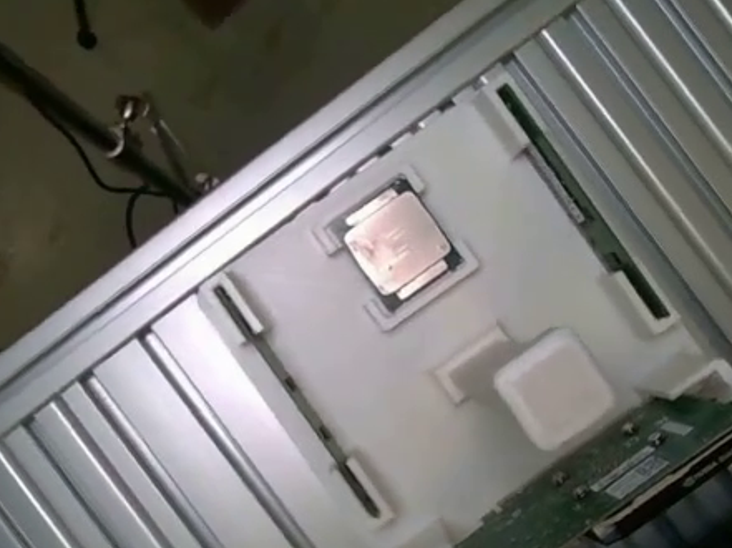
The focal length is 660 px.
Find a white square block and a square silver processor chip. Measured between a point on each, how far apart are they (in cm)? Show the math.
White square block: pixel (553, 386), depth: about 19.1 cm
Square silver processor chip: pixel (394, 239), depth: about 32.1 cm
Offset in the image plane: about 7.2 cm
Depth offset = 32.1 - 19.1 = 13.0 cm
Straight-line distance = sqrt(offset in the image plane^2 + depth offset^2) = sqrt(7.2^2 + 13.0^2) = 14.9 cm
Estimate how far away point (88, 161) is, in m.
1.209
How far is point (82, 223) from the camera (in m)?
1.210
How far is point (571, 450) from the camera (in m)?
0.325
